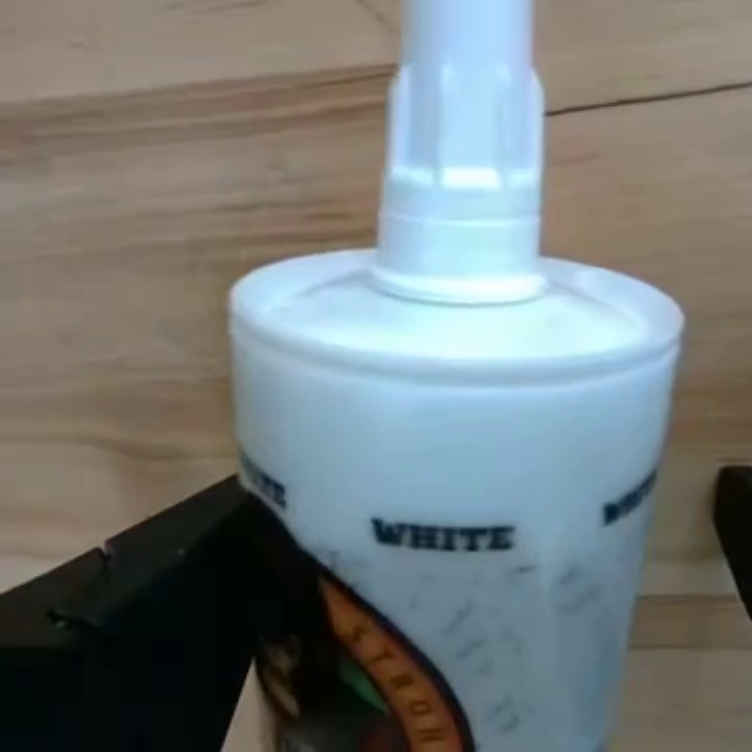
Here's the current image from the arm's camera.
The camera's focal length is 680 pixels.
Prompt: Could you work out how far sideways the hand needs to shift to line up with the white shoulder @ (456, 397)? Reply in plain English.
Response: 1.0 cm to the left.

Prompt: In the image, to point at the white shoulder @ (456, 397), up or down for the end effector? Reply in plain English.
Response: Up, as the camera sees it.

